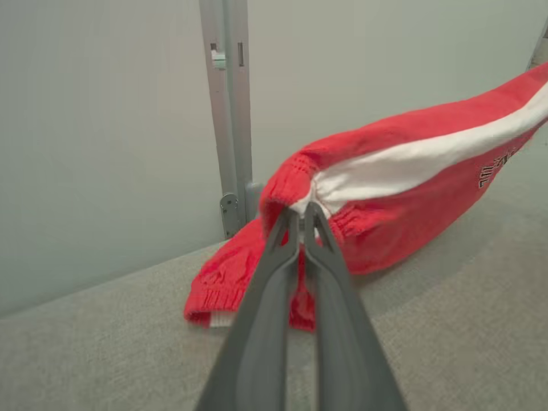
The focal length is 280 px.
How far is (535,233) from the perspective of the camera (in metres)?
0.28

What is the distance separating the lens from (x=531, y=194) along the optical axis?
1.189 feet

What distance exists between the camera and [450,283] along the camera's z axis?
22.6 centimetres

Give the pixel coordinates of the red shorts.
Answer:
[412,170]

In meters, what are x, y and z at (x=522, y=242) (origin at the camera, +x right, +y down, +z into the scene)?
(0.261, 0.040, 0.270)

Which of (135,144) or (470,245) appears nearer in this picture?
(470,245)

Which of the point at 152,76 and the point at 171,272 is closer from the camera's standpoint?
the point at 171,272

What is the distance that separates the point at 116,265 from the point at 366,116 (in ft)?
1.93

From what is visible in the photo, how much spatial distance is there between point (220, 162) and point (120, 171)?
0.16 meters

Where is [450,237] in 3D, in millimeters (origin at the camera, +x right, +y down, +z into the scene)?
(185, 34, 278)

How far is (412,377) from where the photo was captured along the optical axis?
165 millimetres

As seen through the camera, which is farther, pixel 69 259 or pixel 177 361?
pixel 69 259

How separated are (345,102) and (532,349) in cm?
50.2

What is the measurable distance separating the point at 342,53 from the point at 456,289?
457 mm

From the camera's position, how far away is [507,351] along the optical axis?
0.17m

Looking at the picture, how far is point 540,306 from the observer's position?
204mm

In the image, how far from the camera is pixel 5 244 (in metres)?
0.42

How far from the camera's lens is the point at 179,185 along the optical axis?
49.3 cm
